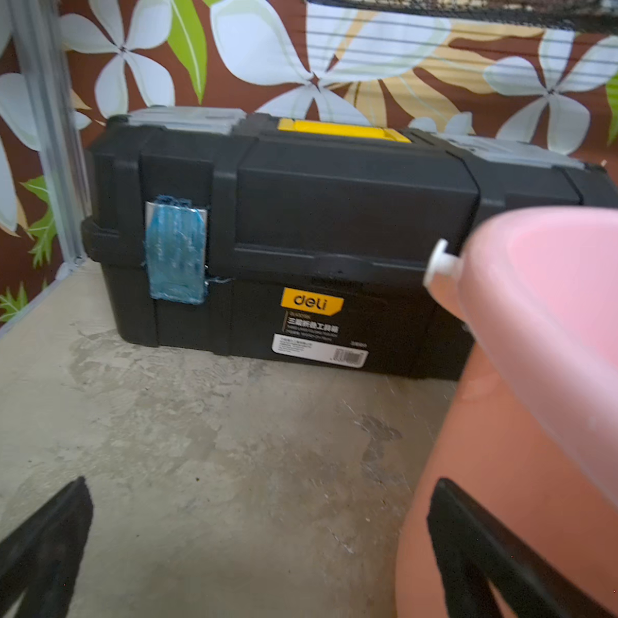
[request] If the gripper were to line up with the black toolbox @ (x=330, y=204), would it shift left or right?
[reply] right
[request] How far ahead of the fingertips, along the approach axis, is the black toolbox @ (x=330, y=204) in centimetres?
[reply] 18.9
[request] In the robot's wrist image, does the tool tip move up or down to aim at the black toolbox @ (x=330, y=204)?
[reply] up
